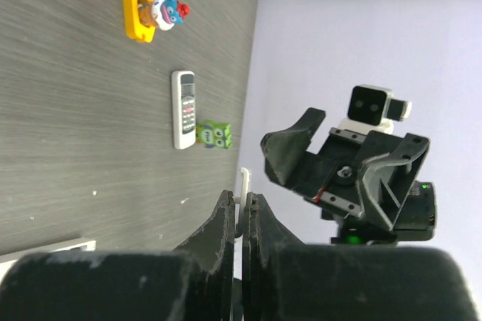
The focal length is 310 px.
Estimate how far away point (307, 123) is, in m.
0.341
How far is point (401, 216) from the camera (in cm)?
34.6
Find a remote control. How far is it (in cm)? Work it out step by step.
Pixel: (184, 77)
Endpoints: (182, 70), (184, 148)
Apparent span = √((184 − 182)² + (148 − 70)²) = 78 px
Actual span ≈ 13.5 cm
Distance from the camera = focal length × actual span / apparent span = 310 × 13.5 / 78 = 53.7 cm
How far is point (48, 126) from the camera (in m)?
0.312
